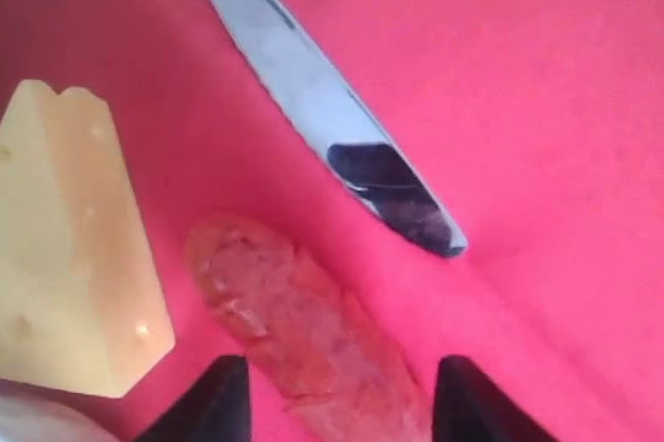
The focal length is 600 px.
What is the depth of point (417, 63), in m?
0.145
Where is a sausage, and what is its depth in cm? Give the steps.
Pixel: (306, 329)
Edges: (287, 414), (389, 338)
Span in the image = sqrt((389 - 287)^2 + (414 - 338)^2) = 127 px
Actual span: about 2.9 cm
Distance = focal length * actual span / span in the image = 600 * 2.9 / 127 = 13.7 cm
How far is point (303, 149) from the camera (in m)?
0.152
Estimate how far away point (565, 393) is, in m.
0.148
